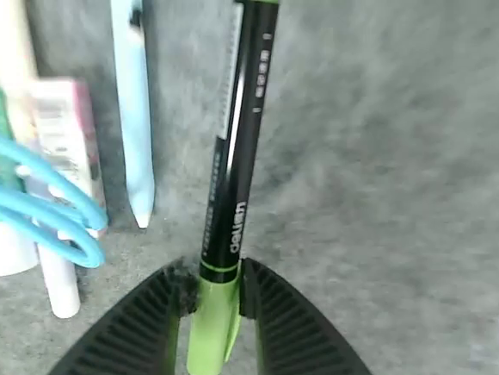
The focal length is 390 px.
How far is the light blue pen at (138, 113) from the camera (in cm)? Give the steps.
Real size ≈ 1.1 cm
Opposite edges: (120, 115), (150, 112)
Apparent size = sqrt((150 - 120)^2 + (115 - 112)^2) = 30 px
Distance from the camera = focal length * real size / apparent size = 390 * 1.1 / 30 = 14.3 cm
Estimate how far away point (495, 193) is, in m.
0.170
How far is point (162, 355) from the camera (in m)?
0.089
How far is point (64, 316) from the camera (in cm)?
16.6
